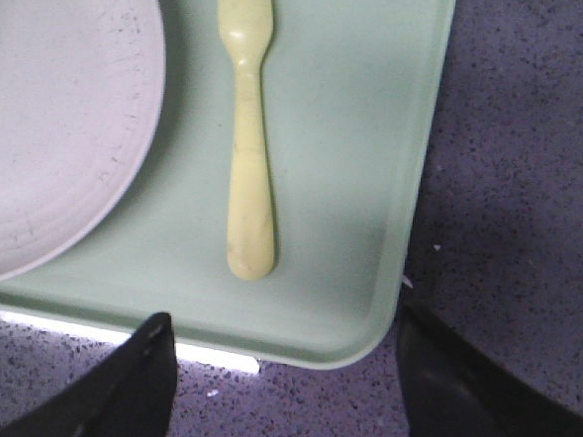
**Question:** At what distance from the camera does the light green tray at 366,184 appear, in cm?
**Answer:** 23.8cm

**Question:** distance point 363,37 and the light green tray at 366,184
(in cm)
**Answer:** 7.2cm

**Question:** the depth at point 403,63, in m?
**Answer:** 0.239m

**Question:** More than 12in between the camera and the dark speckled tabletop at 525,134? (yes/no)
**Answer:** no

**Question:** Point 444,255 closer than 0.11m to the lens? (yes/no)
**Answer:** no

